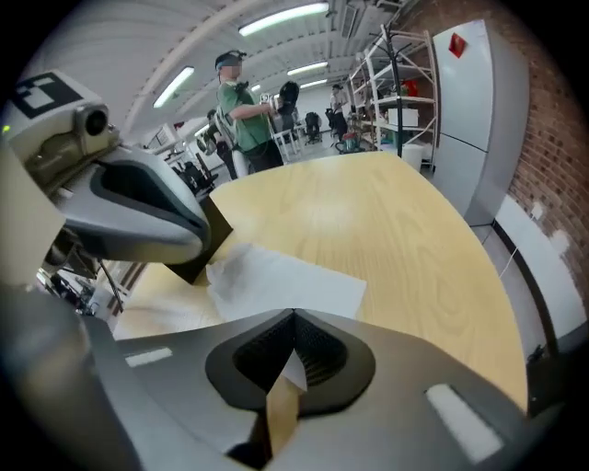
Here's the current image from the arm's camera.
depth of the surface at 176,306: 148 millimetres
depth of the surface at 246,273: 155 millimetres
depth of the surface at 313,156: 3032 millimetres
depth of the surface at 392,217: 152 millimetres
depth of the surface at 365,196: 194 millimetres
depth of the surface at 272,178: 354 millimetres
